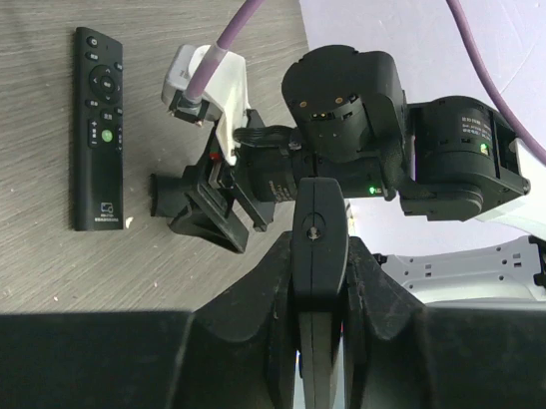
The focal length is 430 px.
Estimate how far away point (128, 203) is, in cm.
35.8
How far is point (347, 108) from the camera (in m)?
0.245
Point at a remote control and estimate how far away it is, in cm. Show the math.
Pixel: (97, 133)
Endpoints: (97, 32), (98, 229)
Size in the image = √((98 − 97)² + (229 − 32)²) = 197 px
Real size ≈ 14.8 cm
Distance from the camera = focal length × real size ÷ size in the image = 430 × 14.8 ÷ 197 = 32.3 cm
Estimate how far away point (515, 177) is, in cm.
30.0
